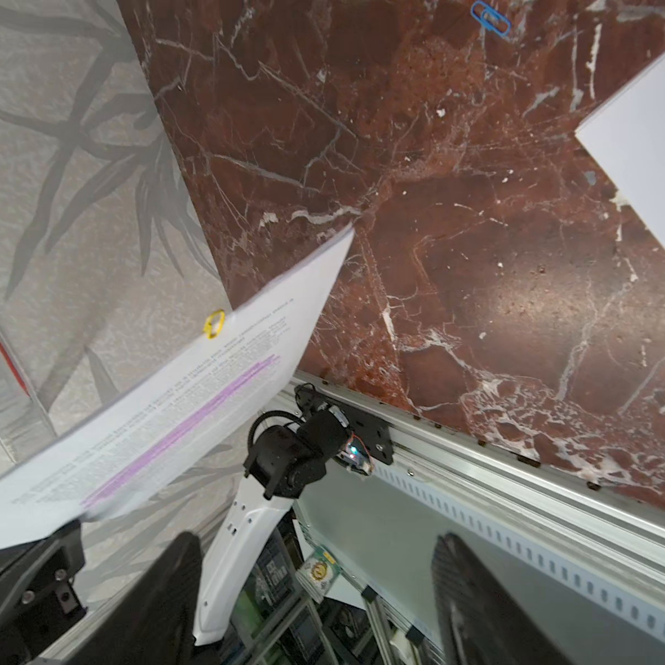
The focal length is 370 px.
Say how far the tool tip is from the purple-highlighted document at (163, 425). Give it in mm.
109
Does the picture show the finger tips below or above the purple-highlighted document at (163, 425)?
below
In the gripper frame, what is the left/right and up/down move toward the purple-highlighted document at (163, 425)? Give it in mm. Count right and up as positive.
(-72, -27)
